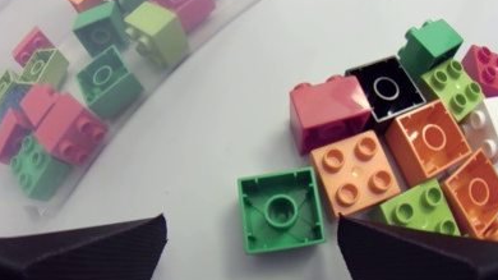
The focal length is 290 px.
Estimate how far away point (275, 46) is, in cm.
17.1
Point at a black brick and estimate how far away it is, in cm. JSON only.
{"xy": [384, 85], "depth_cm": 13.1}
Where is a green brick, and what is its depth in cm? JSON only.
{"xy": [282, 207], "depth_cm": 11.7}
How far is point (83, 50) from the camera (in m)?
0.10
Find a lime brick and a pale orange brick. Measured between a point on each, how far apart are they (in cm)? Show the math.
Lime brick: pixel (415, 206), depth ≈ 10.8 cm
Pale orange brick: pixel (356, 173), depth ≈ 11.7 cm
Difference in the image plane ≈ 2.9 cm
Depth difference = 11.7 - 10.8 = 0.9 cm
Total distance = sqrt(difference in the image plane^2 + depth difference^2) = sqrt(2.9^2 + 0.9^2) = 3.0 cm
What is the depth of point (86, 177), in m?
0.15
